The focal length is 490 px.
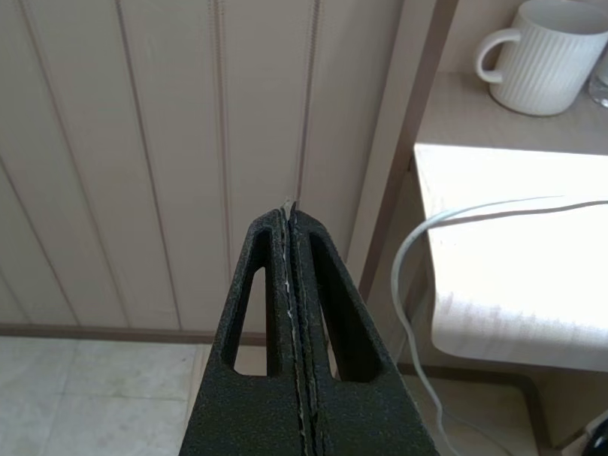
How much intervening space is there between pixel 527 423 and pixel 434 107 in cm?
85.1

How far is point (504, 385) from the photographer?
1.178 meters

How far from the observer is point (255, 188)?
81.4 cm

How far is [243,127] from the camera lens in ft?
2.375

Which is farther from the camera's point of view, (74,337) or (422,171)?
(74,337)

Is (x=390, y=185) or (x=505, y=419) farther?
(x=505, y=419)

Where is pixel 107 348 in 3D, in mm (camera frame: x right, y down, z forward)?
(-473, 291, 1118)

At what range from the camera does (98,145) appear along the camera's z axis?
73.9 centimetres

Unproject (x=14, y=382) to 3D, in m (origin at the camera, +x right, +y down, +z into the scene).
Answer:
(-0.673, 0.361, 1.051)

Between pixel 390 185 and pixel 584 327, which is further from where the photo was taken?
pixel 390 185

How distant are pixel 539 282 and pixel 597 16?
318 mm

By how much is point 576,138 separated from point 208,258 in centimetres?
62.8

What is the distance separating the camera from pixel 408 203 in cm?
56.2

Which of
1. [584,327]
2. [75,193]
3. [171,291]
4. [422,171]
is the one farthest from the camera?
[171,291]

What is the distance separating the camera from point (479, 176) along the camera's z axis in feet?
1.673

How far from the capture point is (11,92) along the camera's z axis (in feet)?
2.181

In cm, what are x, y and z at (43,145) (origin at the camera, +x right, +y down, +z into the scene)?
(-41.4, -13.3, 73.4)

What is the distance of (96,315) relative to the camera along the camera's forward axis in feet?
3.560

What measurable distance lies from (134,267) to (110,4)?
52.5 centimetres

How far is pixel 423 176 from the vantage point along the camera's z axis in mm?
499

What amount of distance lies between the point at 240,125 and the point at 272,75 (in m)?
0.092

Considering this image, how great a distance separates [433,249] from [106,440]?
0.868 metres

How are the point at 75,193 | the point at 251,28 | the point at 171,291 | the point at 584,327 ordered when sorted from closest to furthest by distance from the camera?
the point at 584,327, the point at 251,28, the point at 75,193, the point at 171,291
